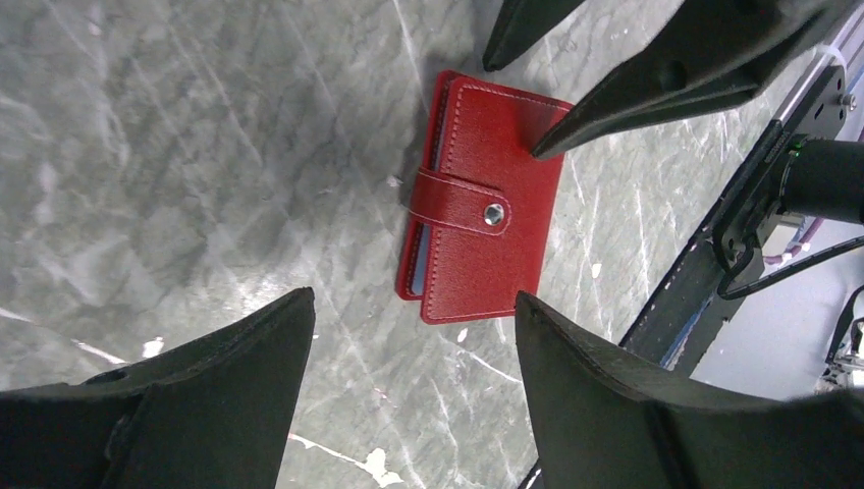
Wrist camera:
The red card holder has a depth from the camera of 187 millimeters.
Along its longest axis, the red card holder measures 103 millimeters.
